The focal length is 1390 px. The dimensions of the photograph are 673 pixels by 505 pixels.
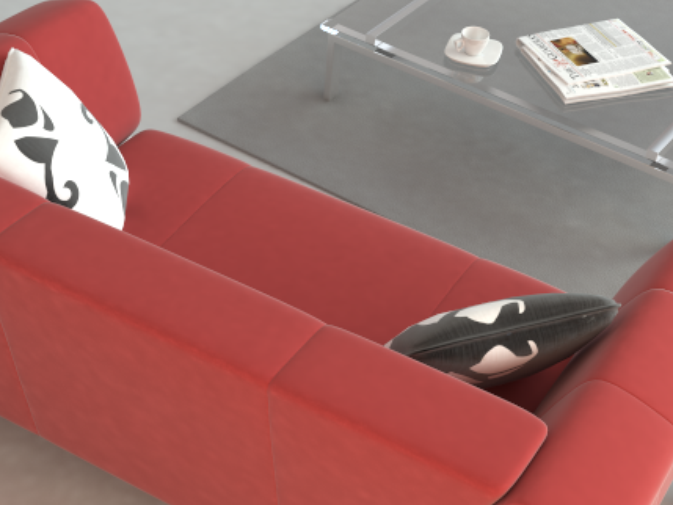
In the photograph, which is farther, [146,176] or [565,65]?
[565,65]

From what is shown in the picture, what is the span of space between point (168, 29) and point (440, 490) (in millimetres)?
2665

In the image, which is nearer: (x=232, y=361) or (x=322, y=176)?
(x=232, y=361)

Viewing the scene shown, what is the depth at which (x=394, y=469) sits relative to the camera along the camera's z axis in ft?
7.11

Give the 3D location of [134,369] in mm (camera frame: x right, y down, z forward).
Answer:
(-350, 202, 2396)

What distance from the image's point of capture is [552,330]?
7.96 feet

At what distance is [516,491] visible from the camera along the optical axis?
6.86 ft

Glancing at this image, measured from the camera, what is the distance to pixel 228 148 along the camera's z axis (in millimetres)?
3975

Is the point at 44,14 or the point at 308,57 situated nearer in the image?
the point at 44,14

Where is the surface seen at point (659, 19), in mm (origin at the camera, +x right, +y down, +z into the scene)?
(953, -688, 4137)

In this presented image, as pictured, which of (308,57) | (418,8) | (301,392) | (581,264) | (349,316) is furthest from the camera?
(308,57)

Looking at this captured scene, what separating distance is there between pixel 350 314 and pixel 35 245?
2.40ft

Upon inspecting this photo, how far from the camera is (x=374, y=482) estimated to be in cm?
223

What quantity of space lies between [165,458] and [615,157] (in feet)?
5.41

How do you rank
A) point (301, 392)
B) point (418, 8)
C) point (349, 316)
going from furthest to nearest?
1. point (418, 8)
2. point (349, 316)
3. point (301, 392)

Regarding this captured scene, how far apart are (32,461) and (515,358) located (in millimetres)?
1166

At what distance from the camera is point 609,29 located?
400 centimetres

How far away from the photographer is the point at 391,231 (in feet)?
10.1

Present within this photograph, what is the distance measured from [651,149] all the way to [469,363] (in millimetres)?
1425

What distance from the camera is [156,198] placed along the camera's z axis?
312 centimetres

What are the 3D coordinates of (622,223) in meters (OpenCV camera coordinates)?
(0.78, -0.08, 3.82)

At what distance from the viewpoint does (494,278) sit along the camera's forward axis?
298cm

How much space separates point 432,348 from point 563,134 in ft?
5.04
